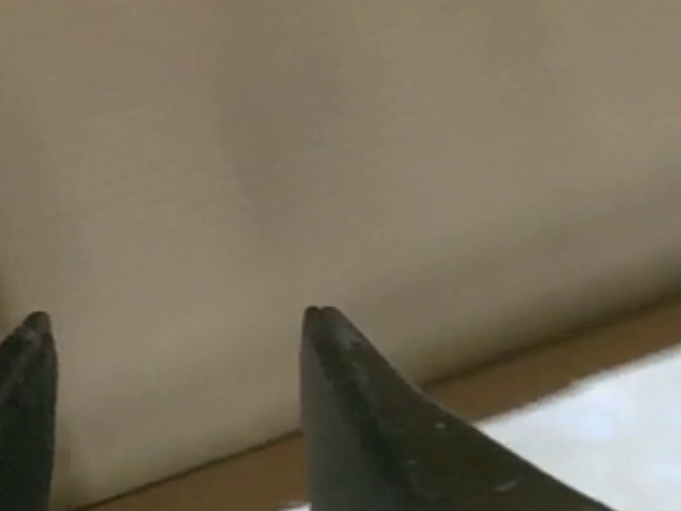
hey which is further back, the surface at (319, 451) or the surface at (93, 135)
the surface at (93, 135)

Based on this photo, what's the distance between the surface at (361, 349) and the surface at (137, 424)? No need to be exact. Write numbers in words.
one hundred twenty-four millimetres

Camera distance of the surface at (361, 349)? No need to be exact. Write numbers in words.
one hundred thirty-two millimetres

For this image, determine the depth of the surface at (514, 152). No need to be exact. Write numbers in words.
two hundred forty-eight millimetres

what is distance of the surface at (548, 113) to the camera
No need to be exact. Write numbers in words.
two hundred forty-eight millimetres

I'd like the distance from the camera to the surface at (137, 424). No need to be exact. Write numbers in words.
two hundred forty-three millimetres

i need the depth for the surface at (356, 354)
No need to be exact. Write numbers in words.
one hundred thirty millimetres

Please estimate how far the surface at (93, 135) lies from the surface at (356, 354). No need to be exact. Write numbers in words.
one hundred nineteen millimetres

